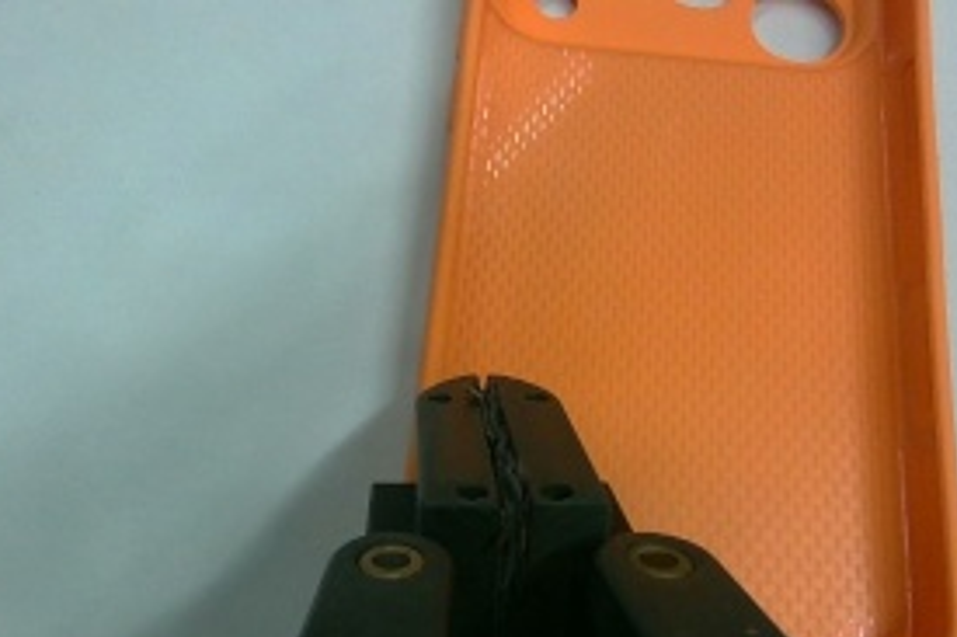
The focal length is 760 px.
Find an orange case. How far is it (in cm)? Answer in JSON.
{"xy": [690, 259], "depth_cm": 12.4}
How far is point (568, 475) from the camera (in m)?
0.078
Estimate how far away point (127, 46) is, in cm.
13.8
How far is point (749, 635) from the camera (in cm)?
6.0
